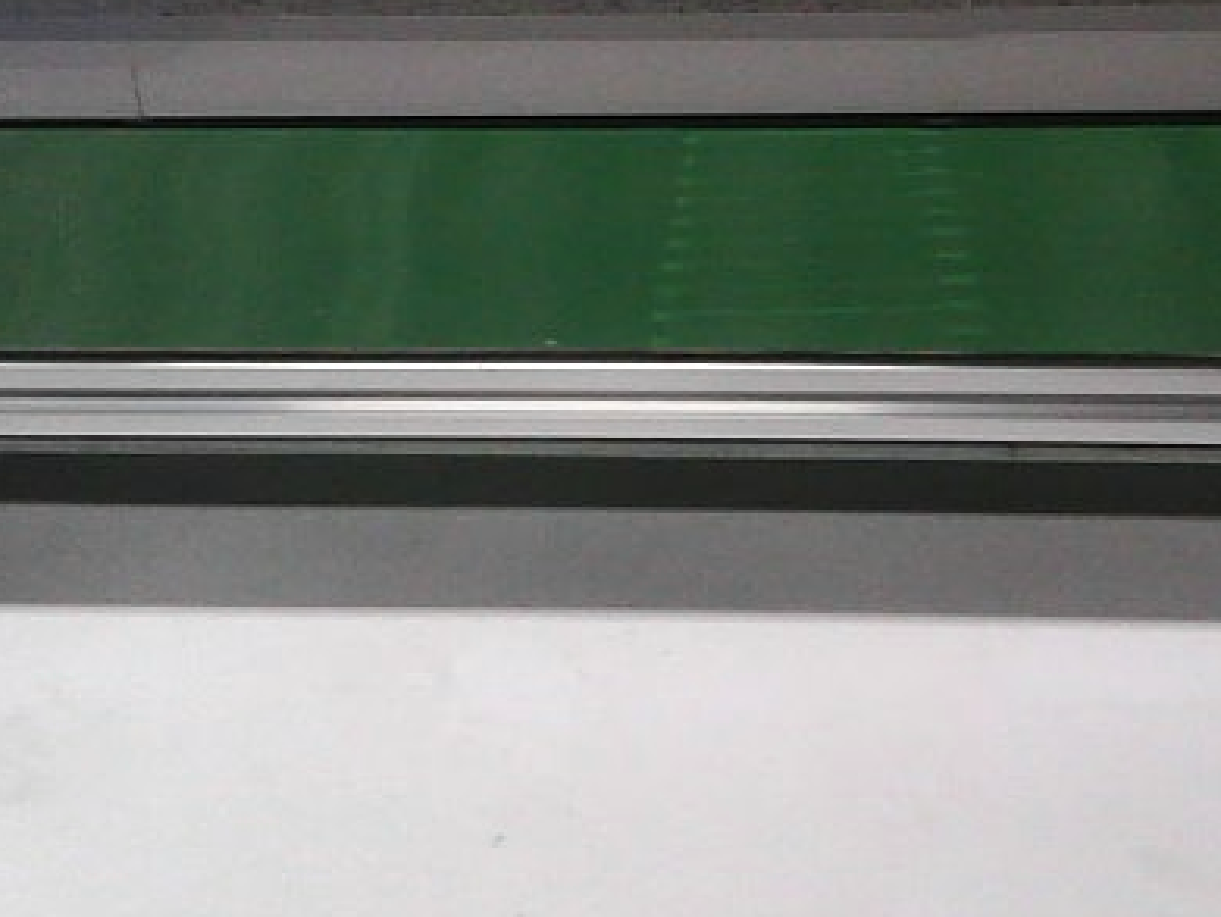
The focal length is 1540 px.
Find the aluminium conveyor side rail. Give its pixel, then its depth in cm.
(521, 405), 36.7 cm
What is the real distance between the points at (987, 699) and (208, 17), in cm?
49.1
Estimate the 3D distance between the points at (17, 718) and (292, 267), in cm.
12.4
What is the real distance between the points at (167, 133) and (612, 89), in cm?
24.5
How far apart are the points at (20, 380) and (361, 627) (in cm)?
10.2
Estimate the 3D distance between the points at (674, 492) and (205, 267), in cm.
13.8
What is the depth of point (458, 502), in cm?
42.3
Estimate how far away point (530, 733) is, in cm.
33.9
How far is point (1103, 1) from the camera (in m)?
0.659
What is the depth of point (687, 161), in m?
0.468
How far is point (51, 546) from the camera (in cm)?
40.8
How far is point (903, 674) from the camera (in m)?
0.356
